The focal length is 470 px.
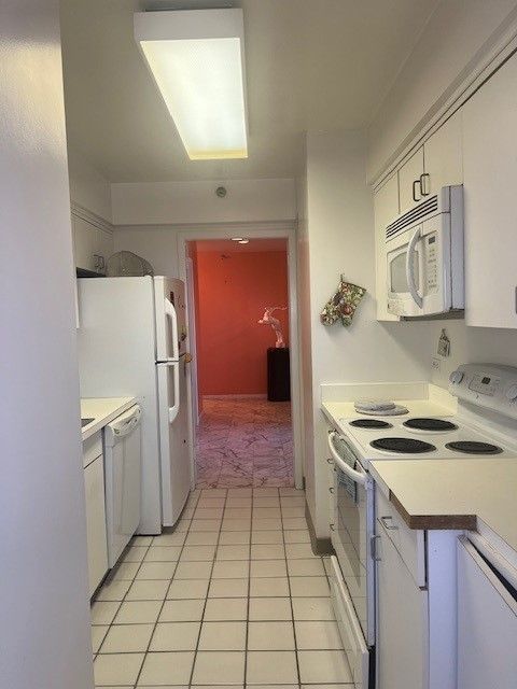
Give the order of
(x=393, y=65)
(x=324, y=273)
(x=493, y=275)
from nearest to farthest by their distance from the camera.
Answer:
(x=493, y=275) → (x=393, y=65) → (x=324, y=273)

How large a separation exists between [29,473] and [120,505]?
1.70 m

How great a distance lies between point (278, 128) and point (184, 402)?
1.95 meters

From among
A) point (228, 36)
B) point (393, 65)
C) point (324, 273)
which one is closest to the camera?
point (228, 36)

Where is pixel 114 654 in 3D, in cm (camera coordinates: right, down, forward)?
(-59, 127, 193)

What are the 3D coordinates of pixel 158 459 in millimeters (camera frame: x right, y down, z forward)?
(-632, 728, 2988)

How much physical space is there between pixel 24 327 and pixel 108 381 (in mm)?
2067

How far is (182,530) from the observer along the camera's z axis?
306 cm

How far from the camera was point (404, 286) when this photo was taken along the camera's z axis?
204 centimetres

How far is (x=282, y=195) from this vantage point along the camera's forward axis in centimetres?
355

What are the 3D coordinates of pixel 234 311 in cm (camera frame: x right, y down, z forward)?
(-39, -52, 748)

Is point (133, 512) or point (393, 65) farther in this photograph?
point (133, 512)

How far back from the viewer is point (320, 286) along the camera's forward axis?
2656 mm

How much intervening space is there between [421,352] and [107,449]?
1.78 metres

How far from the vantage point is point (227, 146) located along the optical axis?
9.22ft

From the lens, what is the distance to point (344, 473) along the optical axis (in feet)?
5.93

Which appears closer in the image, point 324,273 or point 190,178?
point 324,273

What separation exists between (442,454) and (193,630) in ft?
4.43

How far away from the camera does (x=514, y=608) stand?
2.76ft

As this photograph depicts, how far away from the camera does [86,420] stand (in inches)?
89.3

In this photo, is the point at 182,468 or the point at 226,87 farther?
the point at 182,468

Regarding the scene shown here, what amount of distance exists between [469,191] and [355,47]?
0.81m

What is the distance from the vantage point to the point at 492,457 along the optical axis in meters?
1.57
